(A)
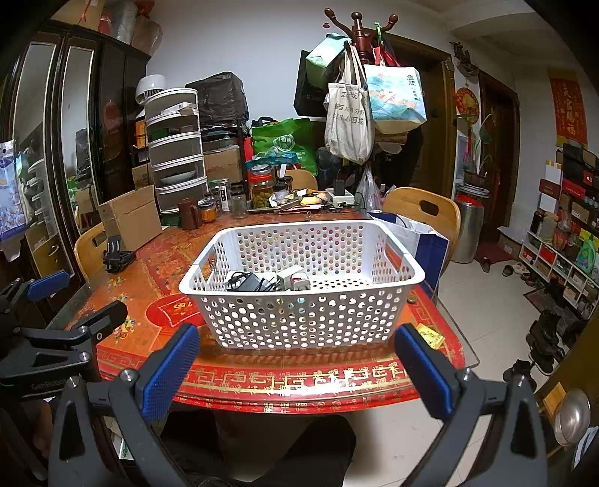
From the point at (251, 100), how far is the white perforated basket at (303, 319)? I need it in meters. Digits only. 1.724
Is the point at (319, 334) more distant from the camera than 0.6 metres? No
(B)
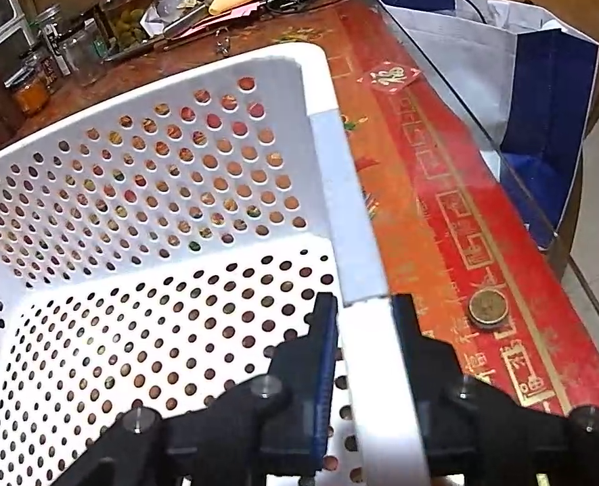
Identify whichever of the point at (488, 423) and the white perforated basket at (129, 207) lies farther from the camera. white perforated basket at (129, 207)
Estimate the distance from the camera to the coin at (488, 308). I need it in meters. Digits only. 0.200
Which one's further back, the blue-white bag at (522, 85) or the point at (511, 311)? blue-white bag at (522, 85)
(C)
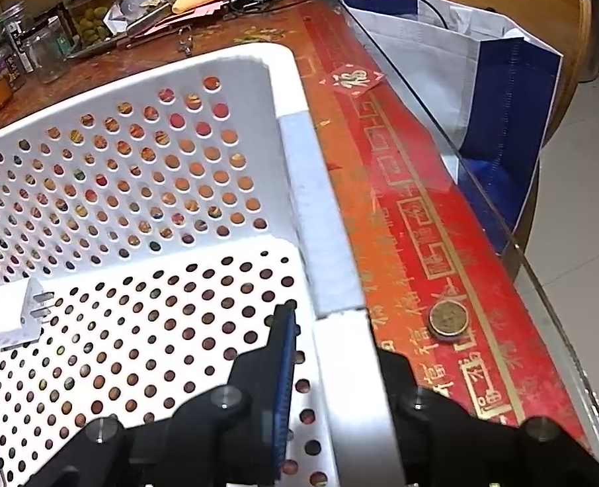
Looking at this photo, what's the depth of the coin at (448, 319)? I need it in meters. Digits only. 0.204
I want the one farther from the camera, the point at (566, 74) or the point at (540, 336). point at (566, 74)
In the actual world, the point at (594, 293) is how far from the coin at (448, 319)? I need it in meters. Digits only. 1.107
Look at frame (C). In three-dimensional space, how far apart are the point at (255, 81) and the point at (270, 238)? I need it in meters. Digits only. 0.102
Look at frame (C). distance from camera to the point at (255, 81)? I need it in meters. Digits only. 0.174
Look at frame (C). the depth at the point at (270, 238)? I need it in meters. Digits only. 0.249
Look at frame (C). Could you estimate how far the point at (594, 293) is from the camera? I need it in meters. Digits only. 0.970
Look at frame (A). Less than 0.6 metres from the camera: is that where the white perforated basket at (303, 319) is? Yes
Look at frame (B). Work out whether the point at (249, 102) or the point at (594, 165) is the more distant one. point at (594, 165)
